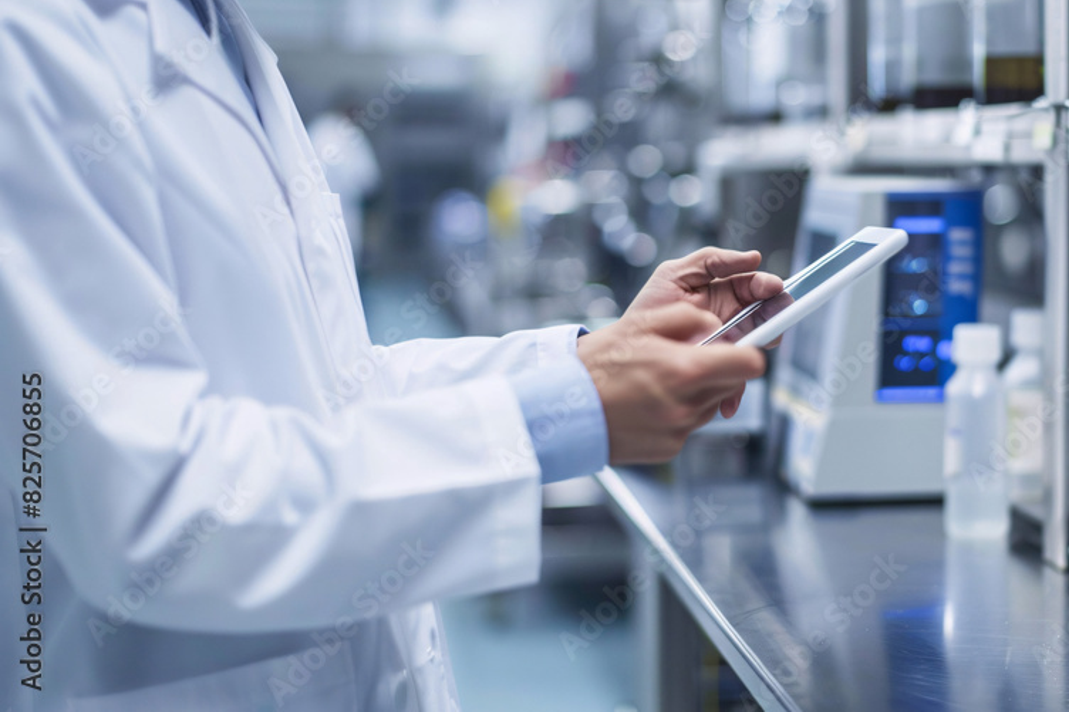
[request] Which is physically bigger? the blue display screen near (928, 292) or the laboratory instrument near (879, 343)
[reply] laboratory instrument
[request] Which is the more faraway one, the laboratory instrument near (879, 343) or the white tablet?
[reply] laboratory instrument
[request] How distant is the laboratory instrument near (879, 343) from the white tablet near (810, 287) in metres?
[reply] 0.51
